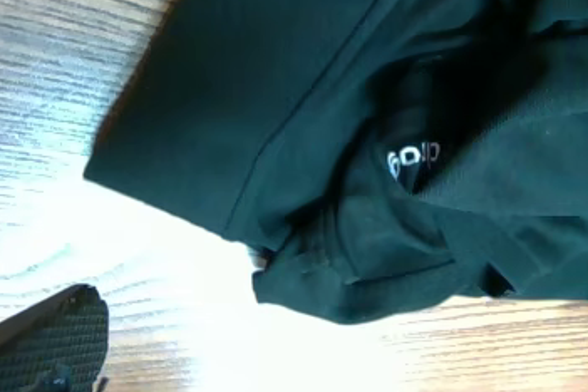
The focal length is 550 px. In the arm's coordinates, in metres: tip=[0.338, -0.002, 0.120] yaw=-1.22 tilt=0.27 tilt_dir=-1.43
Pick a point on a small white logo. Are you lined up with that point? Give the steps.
Small white logo: at (416, 154)
Spot straight below the gripper: (283, 74)
Error right in the picture ≈ 0.039 m
Error up in the picture ≈ -0.022 m
Picture right, in the arm's axes = (cos(yaw), sin(yaw)) = (cos(-1.22), sin(-1.22)) = (0.344, -0.939)
Picture up, in the arm's axes = (-sin(yaw), cos(yaw)) = (0.939, 0.344)
Move = error right × picture right + error up × picture up = 0.039 × (0.344, -0.939) + (-0.022) × (0.939, 0.344) = (-0.007, -0.044) m
Goal = tip + move = (0.338, -0.002) + (-0.007, -0.044) = (0.331, -0.046) m
Distance to move = √((-0.007)² + (-0.044)²) = 0.045 m
Lined up (within 0.02 m)? 0.045 ≥ 0.02, so no
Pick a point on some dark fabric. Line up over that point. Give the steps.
Dark fabric: at (474, 99)
Spot straight below the gripper: (283, 74)
Error right in the picture ≈ 0.061 m
Error up in the picture ≈ -0.007 m
Picture right, in the arm's axes = (cos(yaw), sin(yaw)) = (cos(-1.22), sin(-1.22)) = (0.344, -0.939)
Picture up, in the arm's axes = (-sin(yaw), cos(yaw)) = (0.939, 0.344)
Move = error right × picture right + error up × picture up = 0.061 × (0.344, -0.939) + (-0.007) × (0.939, 0.344) = (0.014, -0.060) m
Goal = tip + move = (0.338, -0.002) + (0.014, -0.060) = (0.352, -0.062) m
Distance to move = √(0.014² + (-0.060)²) = 0.062 m
Lined up already (within 0.02 m)? 0.062 ≥ 0.02, so no
